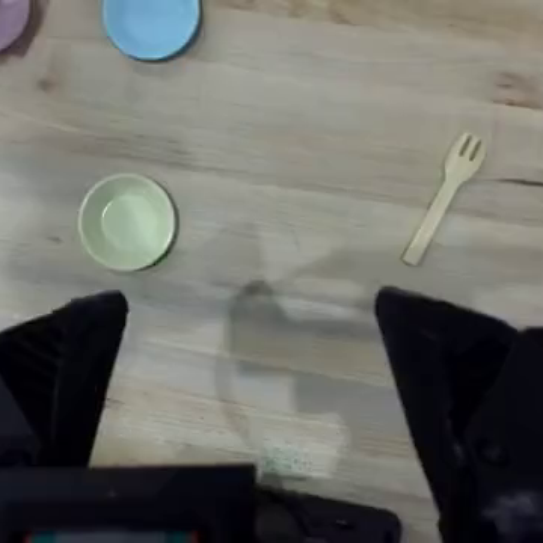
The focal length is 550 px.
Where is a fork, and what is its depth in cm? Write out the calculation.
Position in the image: (466, 156)
Endpoints: (411, 264), (476, 136)
Size in the image = sqrt((476 - 411)^2 + (264 - 136)^2) = 144 px
Actual size ≈ 11.3 cm
Distance from the camera = focal length * actual size / size in the image = 550 * 11.3 / 144 = 43.2 cm
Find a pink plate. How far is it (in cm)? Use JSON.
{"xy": [0, 36], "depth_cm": 45.7}
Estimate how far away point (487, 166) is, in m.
0.435
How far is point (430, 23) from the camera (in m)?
0.440
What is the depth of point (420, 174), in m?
0.439
